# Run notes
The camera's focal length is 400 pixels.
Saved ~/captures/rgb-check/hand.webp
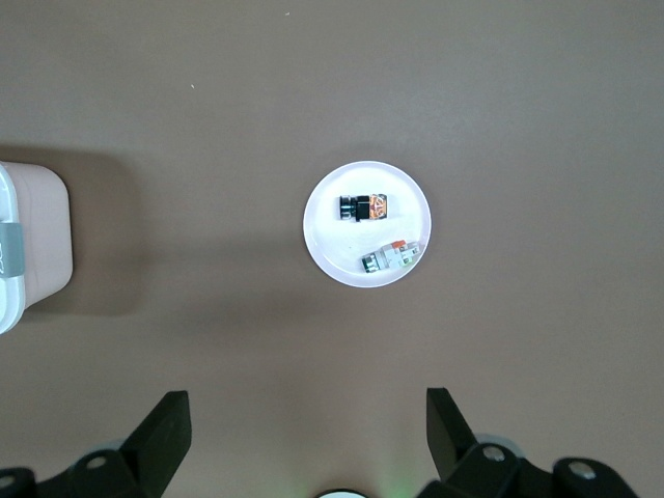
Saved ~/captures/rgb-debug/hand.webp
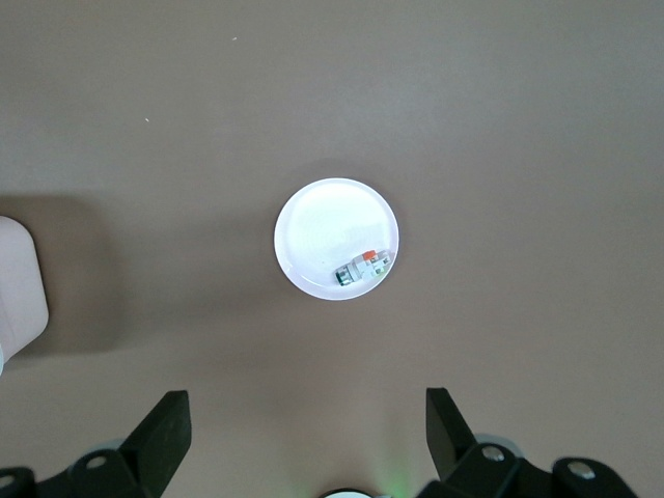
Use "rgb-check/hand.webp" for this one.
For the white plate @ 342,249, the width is 0.19 m.
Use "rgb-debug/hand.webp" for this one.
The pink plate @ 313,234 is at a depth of 0.60 m.
